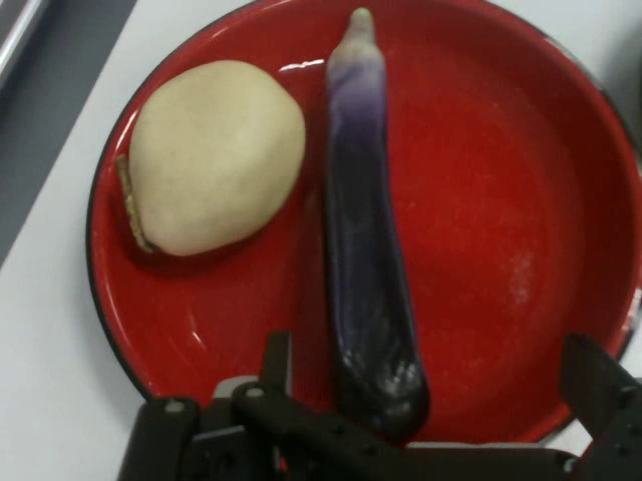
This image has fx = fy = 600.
Operator: How far is the purple eggplant at (367, 260) from where the picture was taken? Report lengths in centimeters.
Robot: 24.4 centimeters
Operator: distance the pale potato at (217, 154) and the red plate at (501, 199)
Report lengths in centimeters.
Robot: 13.8 centimeters
Operator: At what distance from the camera does the red plate at (501, 199) appear? Report lengths in centimeters.
Robot: 29.3 centimeters
